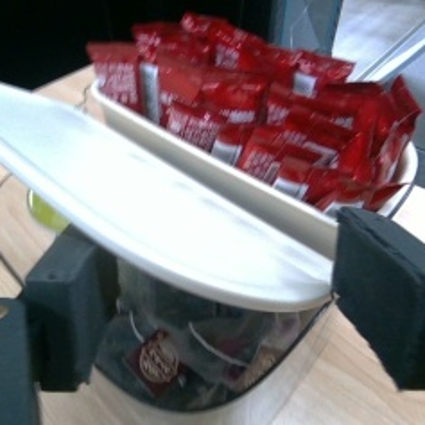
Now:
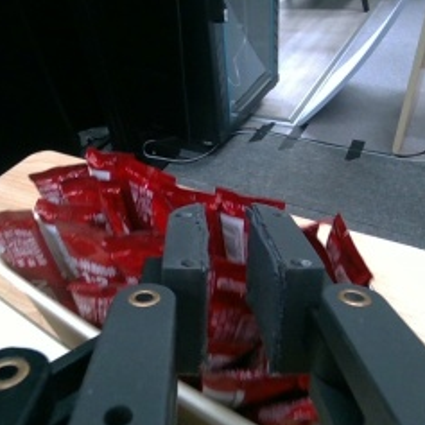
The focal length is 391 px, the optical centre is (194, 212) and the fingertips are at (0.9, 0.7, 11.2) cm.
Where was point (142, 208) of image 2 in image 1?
[226, 67]
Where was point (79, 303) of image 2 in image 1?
[171, 123]
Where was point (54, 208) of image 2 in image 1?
[155, 50]
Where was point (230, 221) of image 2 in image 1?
[303, 79]
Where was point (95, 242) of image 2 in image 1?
[190, 76]
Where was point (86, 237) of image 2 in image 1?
[182, 72]
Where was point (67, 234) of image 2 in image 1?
[164, 70]
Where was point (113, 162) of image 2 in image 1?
[207, 25]
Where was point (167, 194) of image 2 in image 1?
[254, 54]
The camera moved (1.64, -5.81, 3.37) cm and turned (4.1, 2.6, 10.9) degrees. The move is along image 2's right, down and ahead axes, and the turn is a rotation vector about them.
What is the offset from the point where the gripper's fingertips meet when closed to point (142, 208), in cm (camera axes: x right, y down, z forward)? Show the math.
Same point in image 1: (226, 67)
Lens distortion: small
With the camera's turn undone = (226, 67) rotated by (-4.1, -2.6, -10.9) degrees = (183, 96)
Disparity in y = 96 − 208 = -112 px
Pixels from centre = 96 − 212 = -116 px
Depth = (focal length × move down − pixels from centre × move ahead) / disparity = (391 × (-5.81) − (-116) × 3.37) / (-112) = (-2271.71 − (-390.92)) / (-112) = -1880.79 / (-112) = 16.8 cm
Right of the camera = (x − centre x) × depth / focal length = (142 − 194) × 16.8 / 391 = -2.2 cm
Down from the camera = (y − centre y) × depth / focal length = (208 − 212) × 16.8 / 391 = -0.2 cm
From the fingertips = (right, down, depth) − fingertips = (-2.2, -0.2, 16.8) − (0.9, 0.7, 11.2) = (-3.1, -0.9, 5.6) cm
If I closed now, would that point be between the fingertips? no
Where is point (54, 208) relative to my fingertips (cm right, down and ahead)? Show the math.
Same point in image 1: (155, 50)
Lens distortion: small
With the camera's turn undone = (155, 50) rotated by (-4.1, -2.6, -10.9) degrees = (111, 92)
Disparity in y = 92 − 208 = -116 px
Pixels from centre = 92 − 212 = -120 px
Depth = (focal length × move down − pixels from centre × move ahead) / disparity = (391 × (-5.81) − (-120) × 3.37) / (-116) = (-2271.71 − (-404.4)) / (-116) = -1867.31 / (-116) = 16.1 cm
Right of the camera = (x − centre x) × depth / focal length = (54 − 194) × 16.1 / 391 = -5.8 cm
Down from the camera = (y − centre y) × depth / focal length = (208 − 212) × 16.1 / 391 = -0.2 cm
From the fingertips = (right, down, depth) − fingertips = (-5.8, -0.2, 16.1) − (0.9, 0.7, 11.2) = (-6.7, -0.9, 4.9) cm
If I closed now, would that point be between the fingertips? no
